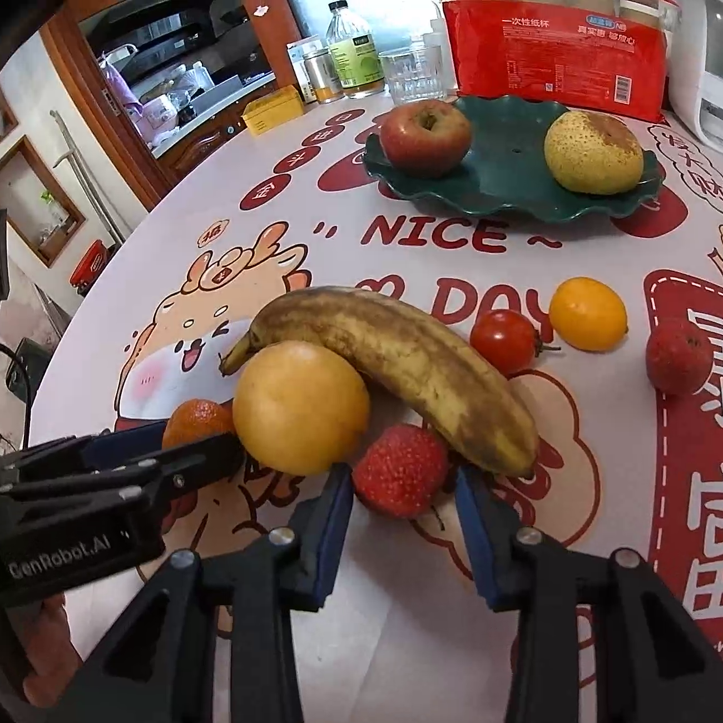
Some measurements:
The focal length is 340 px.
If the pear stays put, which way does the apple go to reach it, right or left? Right
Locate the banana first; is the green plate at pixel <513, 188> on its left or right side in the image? Right
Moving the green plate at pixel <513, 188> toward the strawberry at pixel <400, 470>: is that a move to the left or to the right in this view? Left
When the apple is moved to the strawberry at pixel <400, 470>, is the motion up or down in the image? Down
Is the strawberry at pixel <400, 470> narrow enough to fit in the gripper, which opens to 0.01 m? No
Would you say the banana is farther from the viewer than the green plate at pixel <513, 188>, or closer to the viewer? Closer
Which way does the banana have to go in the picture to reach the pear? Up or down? Up
